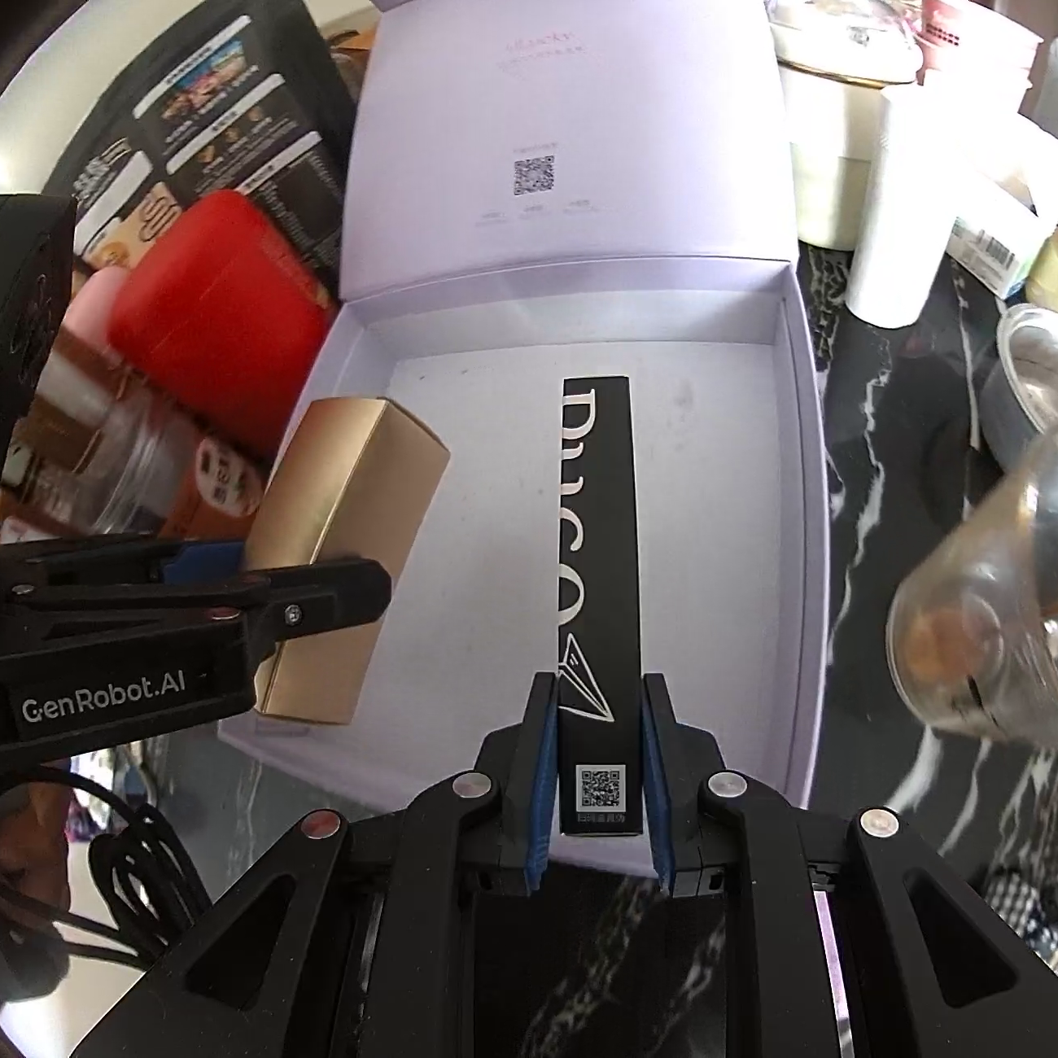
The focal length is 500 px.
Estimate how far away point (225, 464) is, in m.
0.21
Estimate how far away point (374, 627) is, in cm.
14.5
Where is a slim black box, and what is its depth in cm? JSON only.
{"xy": [598, 483], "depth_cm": 12.2}
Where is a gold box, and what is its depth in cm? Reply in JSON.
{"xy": [358, 475], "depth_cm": 13.1}
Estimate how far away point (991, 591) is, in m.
0.09
